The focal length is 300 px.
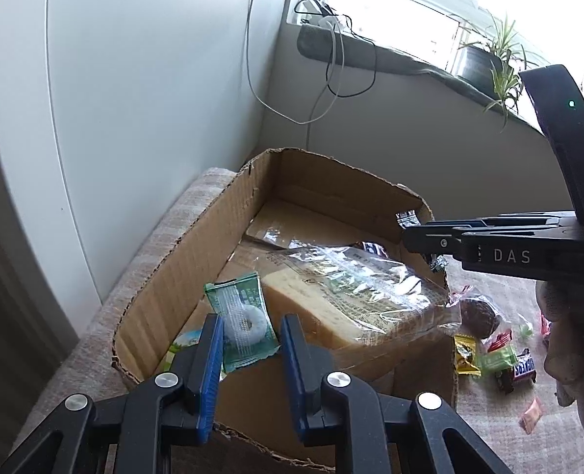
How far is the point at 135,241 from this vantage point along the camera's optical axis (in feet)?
0.786

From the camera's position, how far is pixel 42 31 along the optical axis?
0.069 m

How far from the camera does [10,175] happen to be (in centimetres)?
8.1

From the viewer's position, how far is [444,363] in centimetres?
15.0

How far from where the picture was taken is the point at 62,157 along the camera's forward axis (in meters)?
0.120

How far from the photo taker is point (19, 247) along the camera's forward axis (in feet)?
0.342

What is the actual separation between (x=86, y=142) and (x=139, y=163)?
0.235ft

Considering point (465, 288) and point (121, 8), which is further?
point (465, 288)

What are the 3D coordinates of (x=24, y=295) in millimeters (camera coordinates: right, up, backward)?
(-180, -39, -142)

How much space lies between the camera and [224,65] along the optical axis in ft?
1.077

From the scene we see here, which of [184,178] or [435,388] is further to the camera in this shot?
[184,178]

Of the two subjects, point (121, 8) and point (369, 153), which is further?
point (369, 153)

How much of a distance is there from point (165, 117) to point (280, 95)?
485 millimetres

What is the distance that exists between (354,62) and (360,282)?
1.943 ft

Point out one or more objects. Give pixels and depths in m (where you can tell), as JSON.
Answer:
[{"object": "pink packet", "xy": [532, 415]}, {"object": "plant", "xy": [498, 51]}, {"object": "cardboard box", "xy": [179, 262], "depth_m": 0.166}, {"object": "green candy packet", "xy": [242, 321], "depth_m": 0.120}, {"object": "small green-and-white packet", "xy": [179, 343]}]

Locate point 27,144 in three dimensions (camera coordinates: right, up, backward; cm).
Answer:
(-11.1, 4.1, -8.7)

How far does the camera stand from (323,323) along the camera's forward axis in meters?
0.138

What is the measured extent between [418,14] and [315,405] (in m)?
1.306
